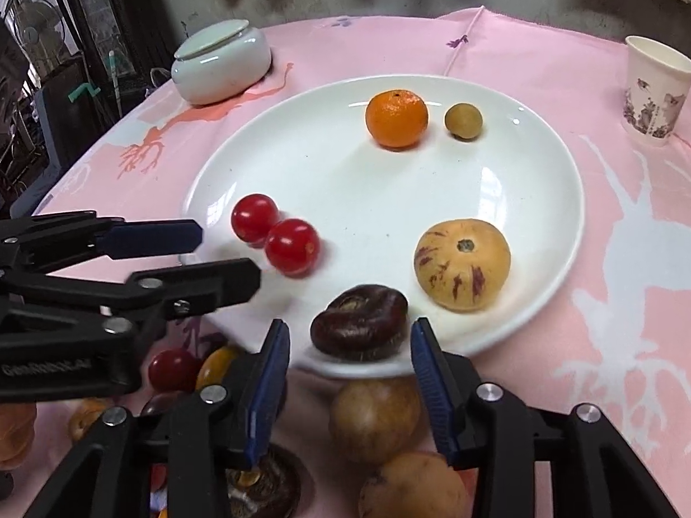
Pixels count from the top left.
To centre the small tan round fruit seen at (463,119) in a zoomed-in view, which direction should the view window pan, right or left?
Right.

If the small tan round fruit seen at (463,119) were slid straight up to the top edge of the photo, would it still be in the left half?
No.

If the dark wrinkled fruit seen at (363,326) is ranked as more distant from the camera than the mandarin seen at (395,114), is that ranking correct or wrong?
Wrong.

